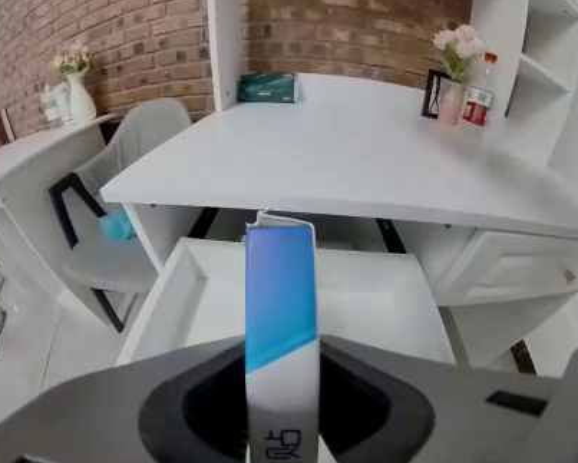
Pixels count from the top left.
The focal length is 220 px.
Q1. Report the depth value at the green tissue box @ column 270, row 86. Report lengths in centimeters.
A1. I'd say 51.5 centimeters.

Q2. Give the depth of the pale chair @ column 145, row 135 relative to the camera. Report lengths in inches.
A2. Roughly 25.2 inches from the viewpoint.

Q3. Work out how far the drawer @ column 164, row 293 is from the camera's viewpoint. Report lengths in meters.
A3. The camera is 0.239 meters from the drawer @ column 164, row 293.

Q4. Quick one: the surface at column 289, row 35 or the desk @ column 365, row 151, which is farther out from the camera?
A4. the surface at column 289, row 35

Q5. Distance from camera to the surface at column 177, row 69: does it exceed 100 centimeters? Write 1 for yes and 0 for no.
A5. 0

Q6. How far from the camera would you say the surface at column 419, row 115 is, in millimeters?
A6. Looks like 609 millimeters.

